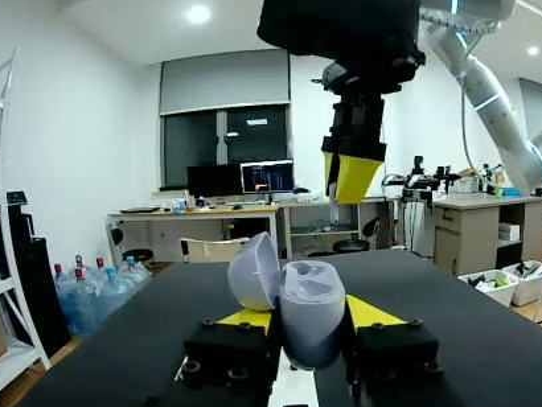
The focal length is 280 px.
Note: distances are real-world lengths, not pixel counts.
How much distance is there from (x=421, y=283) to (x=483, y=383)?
1.012ft

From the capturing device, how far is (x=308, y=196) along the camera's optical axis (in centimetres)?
251.7

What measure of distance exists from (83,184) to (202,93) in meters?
1.651

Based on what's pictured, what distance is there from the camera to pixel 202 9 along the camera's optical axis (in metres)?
1.909

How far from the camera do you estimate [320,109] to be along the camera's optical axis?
2836 mm

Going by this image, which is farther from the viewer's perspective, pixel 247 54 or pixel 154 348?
pixel 247 54

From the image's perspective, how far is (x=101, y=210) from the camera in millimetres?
2283

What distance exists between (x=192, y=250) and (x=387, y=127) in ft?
7.653

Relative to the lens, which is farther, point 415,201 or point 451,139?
point 451,139

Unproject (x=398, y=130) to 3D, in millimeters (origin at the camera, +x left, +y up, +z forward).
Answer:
(-1360, 794, 2701)

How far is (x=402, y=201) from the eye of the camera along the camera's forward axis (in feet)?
7.556

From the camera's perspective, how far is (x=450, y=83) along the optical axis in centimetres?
252.9

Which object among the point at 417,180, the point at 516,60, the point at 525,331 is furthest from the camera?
the point at 516,60

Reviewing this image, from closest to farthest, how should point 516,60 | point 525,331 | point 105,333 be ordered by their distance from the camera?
point 525,331, point 105,333, point 516,60

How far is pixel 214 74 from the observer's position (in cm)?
291.5

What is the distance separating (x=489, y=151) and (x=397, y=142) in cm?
126.2

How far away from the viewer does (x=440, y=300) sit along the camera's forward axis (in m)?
0.389

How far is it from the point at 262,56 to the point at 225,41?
0.496m

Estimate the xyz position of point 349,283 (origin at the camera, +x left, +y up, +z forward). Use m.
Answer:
(-0.157, -0.165, 0.536)

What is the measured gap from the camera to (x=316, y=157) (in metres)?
2.859

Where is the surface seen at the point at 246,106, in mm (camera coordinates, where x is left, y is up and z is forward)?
(288, 1061, 2934)

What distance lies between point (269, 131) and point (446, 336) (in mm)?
2879

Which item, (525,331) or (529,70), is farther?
(529,70)
